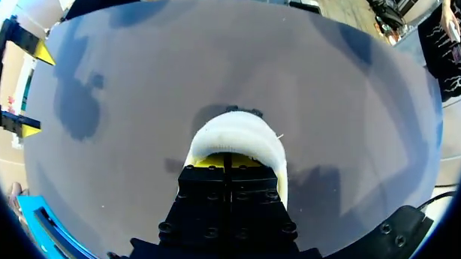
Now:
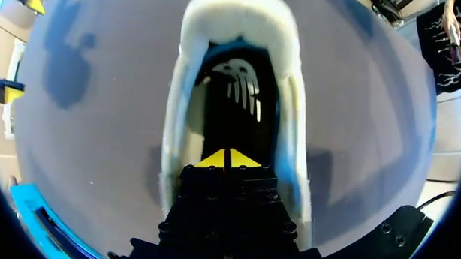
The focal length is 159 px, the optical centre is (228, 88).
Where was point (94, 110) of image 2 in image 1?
[109, 145]
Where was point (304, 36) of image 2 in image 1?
[298, 79]
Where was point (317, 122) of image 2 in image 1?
[308, 160]
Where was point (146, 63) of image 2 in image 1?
[153, 109]
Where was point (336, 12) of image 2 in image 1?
[332, 46]
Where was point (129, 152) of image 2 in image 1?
[141, 183]
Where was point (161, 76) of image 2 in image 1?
[168, 121]
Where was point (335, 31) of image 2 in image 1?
[330, 68]
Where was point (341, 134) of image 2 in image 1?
[332, 168]
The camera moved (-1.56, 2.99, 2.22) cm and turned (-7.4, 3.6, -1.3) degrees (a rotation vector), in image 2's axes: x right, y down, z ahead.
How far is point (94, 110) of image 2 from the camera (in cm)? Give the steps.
Same point in image 1: (109, 145)
Lens distortion: too large to triangulate
Depth by eye ≈ 15.7 cm
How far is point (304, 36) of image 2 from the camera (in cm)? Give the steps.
Same point in image 1: (298, 79)
Lens distortion: too large to triangulate
Depth by eye ≈ 17.9 cm
